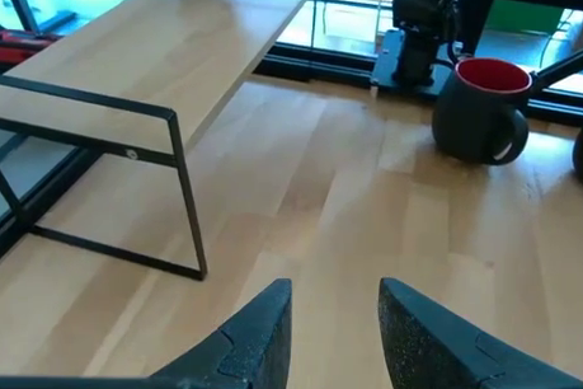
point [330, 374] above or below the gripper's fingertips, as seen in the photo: Below.
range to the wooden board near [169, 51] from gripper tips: 36.9 centimetres.
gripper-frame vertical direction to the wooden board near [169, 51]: Up.
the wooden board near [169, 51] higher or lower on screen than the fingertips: Higher.
